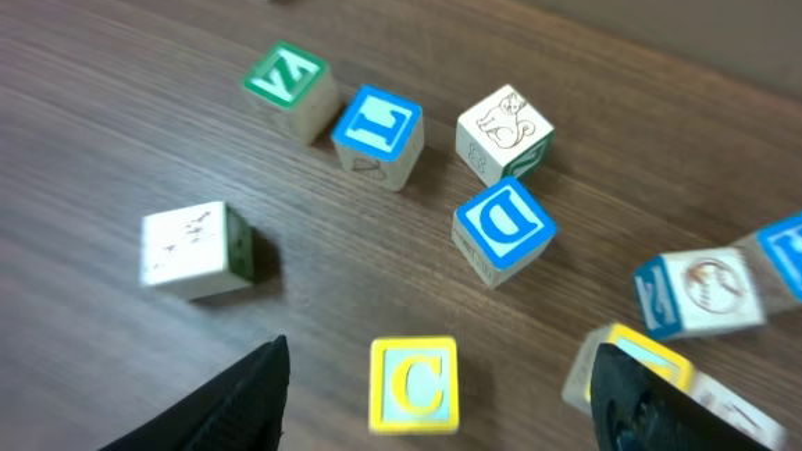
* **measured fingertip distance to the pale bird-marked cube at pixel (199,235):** 12.1 centimetres
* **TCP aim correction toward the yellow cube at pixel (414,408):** Left by 0.9 centimetres; down by 5.5 centimetres
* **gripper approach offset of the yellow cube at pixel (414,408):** 3.6 centimetres
